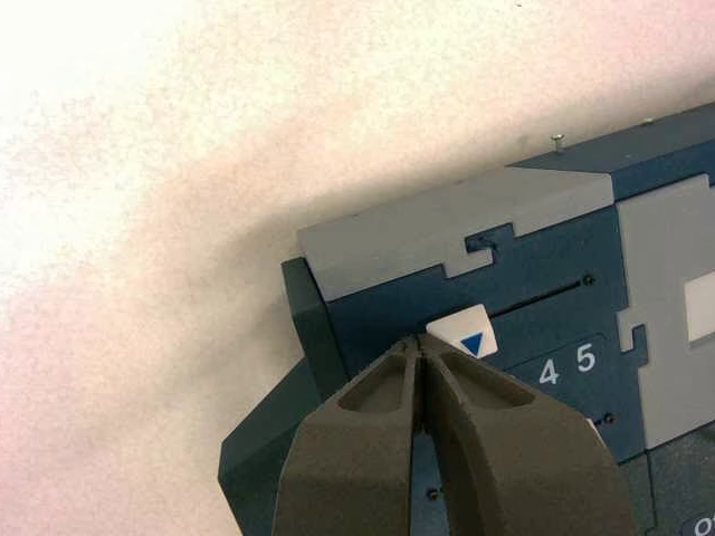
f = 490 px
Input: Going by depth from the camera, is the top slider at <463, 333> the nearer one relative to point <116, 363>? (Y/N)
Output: Y
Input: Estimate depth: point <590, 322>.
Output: 16.1 cm
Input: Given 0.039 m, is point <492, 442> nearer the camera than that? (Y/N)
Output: N
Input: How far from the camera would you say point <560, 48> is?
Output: 22.7 cm
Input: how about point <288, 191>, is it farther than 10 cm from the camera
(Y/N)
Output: Y
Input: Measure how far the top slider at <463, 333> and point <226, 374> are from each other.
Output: 13.0 cm
